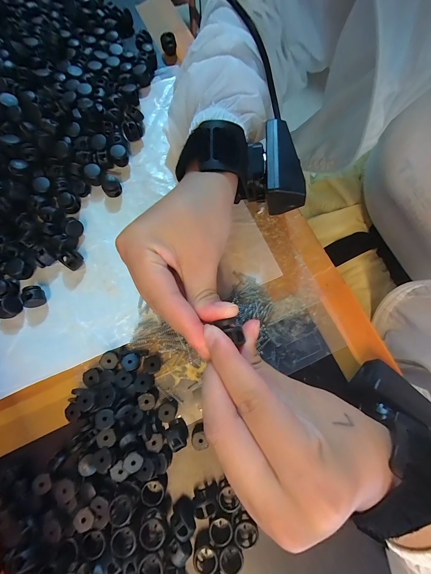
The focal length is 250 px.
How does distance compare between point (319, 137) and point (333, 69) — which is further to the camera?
point (319, 137)

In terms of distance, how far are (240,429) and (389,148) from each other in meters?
0.241

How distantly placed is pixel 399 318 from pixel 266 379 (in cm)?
24.8

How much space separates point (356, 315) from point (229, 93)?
0.209m

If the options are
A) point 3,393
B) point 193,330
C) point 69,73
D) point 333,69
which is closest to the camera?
point 193,330

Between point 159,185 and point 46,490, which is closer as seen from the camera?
point 46,490

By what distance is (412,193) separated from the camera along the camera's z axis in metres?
0.206

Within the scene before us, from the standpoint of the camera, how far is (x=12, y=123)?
23.1 centimetres

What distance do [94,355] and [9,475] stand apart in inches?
3.79

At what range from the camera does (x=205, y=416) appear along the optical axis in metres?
0.121

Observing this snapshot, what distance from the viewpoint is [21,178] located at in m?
0.223

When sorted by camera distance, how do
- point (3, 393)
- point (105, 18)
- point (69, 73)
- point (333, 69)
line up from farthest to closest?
point (105, 18) → point (69, 73) → point (333, 69) → point (3, 393)

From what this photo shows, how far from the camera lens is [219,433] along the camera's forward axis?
11.5 centimetres

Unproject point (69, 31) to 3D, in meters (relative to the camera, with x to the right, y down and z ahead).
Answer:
(-0.166, -0.292, 0.288)

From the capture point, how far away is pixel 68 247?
0.222m

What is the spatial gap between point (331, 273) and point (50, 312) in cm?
25.2

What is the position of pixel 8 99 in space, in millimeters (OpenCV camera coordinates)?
(-194, -176, 236)

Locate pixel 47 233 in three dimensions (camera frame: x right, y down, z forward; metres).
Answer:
(-0.148, -0.047, 0.221)

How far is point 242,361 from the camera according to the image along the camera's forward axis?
127mm

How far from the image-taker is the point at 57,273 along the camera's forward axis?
22.7cm

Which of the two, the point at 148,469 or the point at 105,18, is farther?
the point at 105,18

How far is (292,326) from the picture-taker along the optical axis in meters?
0.218

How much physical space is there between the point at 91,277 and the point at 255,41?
0.251 m
